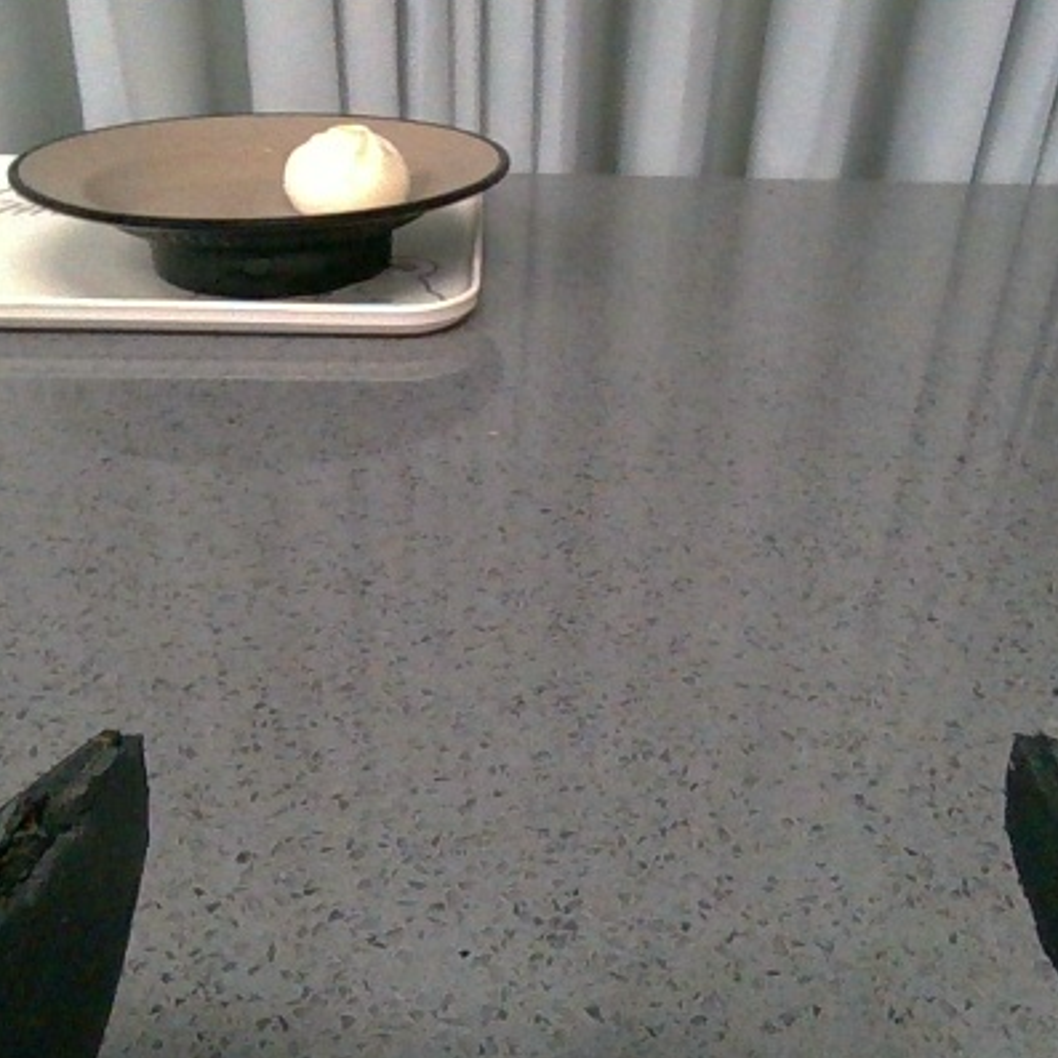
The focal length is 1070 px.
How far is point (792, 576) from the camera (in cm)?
28.4
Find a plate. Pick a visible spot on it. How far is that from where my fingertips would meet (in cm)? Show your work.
Where the fingertips would meet: pixel (550, 765), depth ~ 10.0 cm
Plate: pixel (185, 182), depth ~ 53.3 cm
Ahead = object depth - fingertip depth = 53.3 - 10.0 = 43.3 cm
Right of the fingertips ~ -15.0 cm
Down from the fingertips ~ -19.6 cm
Straight-line distance = sqrt(ahead**2 + right**2 + down**2) = sqrt(43.3**2 + (-15.0)**2 + (-19.6)**2) = 49.8 cm
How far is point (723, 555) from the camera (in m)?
0.293
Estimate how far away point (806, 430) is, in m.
0.365
